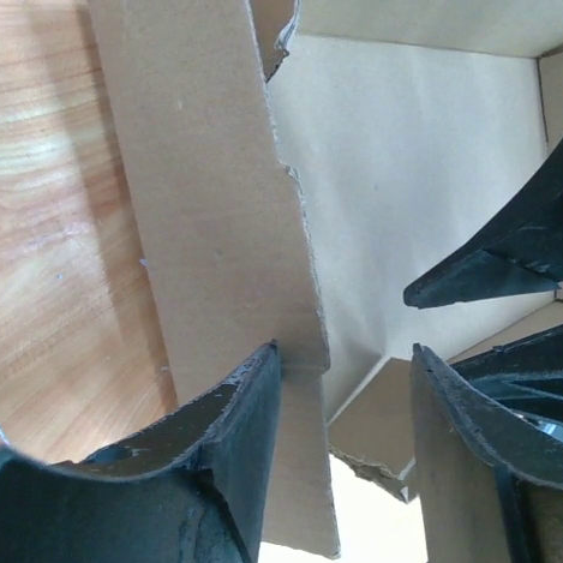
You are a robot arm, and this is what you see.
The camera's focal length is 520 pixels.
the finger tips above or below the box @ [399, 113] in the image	below
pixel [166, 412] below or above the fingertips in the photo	below
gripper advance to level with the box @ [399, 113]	17 cm
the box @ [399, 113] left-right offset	3 cm right
